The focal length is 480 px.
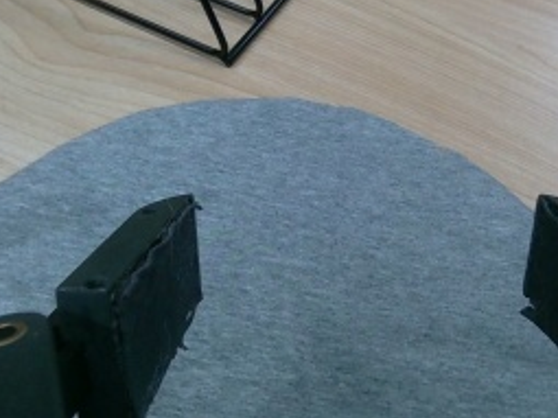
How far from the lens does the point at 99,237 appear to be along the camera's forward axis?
0.163 meters

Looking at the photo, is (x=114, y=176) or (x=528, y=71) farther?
(x=528, y=71)

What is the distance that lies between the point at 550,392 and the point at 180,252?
129 millimetres

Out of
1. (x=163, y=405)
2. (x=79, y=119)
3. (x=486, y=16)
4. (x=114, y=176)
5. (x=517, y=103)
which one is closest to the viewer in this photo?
(x=163, y=405)

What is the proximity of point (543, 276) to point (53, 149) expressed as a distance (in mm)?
161

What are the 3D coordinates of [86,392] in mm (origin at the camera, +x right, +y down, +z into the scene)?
(-27, 26, 70)

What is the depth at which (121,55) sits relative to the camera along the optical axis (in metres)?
0.213

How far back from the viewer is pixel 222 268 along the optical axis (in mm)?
160

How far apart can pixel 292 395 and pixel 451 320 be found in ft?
0.189

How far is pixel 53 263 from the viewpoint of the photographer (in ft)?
0.513

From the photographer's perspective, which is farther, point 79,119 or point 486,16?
point 486,16

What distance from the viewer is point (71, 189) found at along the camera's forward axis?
16.8cm

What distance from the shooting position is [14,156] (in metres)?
0.182

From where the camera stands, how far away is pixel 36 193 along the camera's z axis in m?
0.165

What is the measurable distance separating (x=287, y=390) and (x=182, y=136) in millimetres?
100

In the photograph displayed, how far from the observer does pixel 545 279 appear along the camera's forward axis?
0.087m

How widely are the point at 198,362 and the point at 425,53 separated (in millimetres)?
179

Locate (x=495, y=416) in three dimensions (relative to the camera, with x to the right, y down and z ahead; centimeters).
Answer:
(6.6, 6.4, 14.1)

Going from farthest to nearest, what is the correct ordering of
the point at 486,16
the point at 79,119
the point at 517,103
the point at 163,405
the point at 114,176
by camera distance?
the point at 486,16 → the point at 517,103 → the point at 79,119 → the point at 114,176 → the point at 163,405

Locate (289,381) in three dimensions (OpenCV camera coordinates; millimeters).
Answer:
(4, 51, 144)

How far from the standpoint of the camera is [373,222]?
0.172m

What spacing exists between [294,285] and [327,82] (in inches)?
4.01
